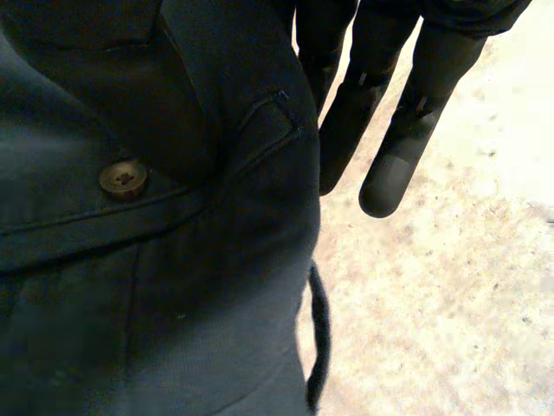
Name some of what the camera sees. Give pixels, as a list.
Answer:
- brown button (123, 178)

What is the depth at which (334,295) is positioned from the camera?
21.92 inches
